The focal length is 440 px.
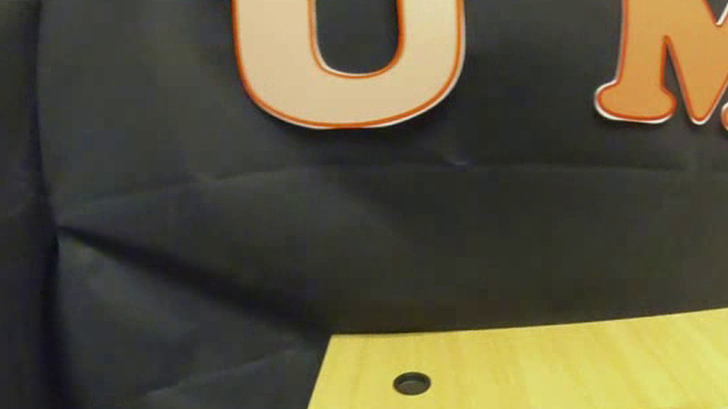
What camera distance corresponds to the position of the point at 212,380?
679 millimetres

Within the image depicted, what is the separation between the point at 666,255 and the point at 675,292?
3.95 inches

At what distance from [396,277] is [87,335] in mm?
558

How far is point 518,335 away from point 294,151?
0.50m

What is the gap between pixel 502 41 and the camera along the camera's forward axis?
0.47 metres

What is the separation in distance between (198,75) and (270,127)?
0.441ft

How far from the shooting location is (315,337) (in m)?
0.73

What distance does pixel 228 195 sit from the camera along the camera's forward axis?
599 millimetres

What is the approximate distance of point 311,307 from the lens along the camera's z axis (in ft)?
2.22

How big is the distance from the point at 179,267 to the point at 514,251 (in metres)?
0.53

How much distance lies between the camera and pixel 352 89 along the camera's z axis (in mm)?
522

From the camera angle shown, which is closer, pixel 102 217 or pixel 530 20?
pixel 530 20

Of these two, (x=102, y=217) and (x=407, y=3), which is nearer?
(x=407, y=3)

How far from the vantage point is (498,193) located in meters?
0.56

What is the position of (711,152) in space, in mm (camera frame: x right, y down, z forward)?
(512, -119, 486)

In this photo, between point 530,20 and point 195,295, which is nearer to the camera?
point 530,20

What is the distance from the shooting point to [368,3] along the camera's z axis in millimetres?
480

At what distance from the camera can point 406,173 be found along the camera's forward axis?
1.845 feet

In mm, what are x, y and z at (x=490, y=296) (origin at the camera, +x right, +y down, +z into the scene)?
(197, 160, 629)

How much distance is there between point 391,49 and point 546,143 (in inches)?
9.42

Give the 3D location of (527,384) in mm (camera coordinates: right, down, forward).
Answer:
(242, 299, 546)
